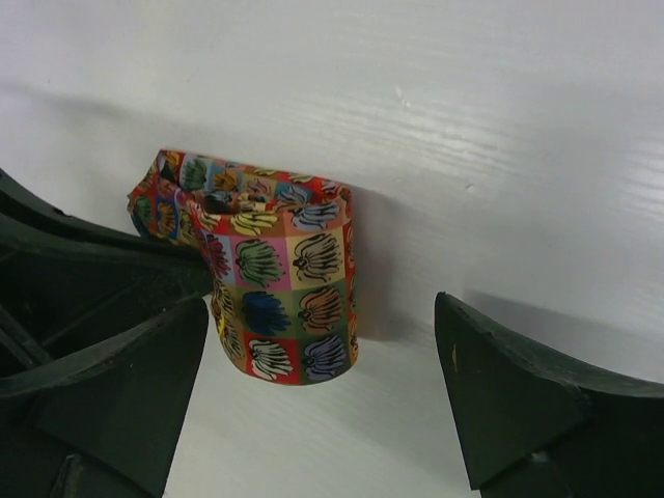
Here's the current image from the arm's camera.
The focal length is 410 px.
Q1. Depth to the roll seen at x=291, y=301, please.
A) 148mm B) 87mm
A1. A

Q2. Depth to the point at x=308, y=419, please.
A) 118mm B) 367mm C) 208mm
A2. C

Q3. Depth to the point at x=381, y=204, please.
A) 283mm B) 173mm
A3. B

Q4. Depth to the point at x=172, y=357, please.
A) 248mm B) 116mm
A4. B

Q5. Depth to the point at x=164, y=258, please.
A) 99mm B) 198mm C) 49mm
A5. B

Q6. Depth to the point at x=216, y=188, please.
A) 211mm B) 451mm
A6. A

